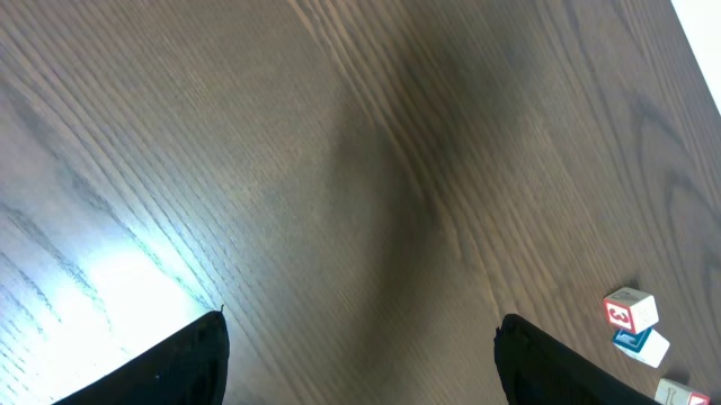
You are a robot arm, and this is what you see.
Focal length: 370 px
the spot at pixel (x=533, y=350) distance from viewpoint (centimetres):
7.6
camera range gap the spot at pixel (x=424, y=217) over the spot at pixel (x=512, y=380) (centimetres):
23.0
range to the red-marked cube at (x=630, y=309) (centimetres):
34.9
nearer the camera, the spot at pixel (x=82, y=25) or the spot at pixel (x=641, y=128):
spot at pixel (x=82, y=25)
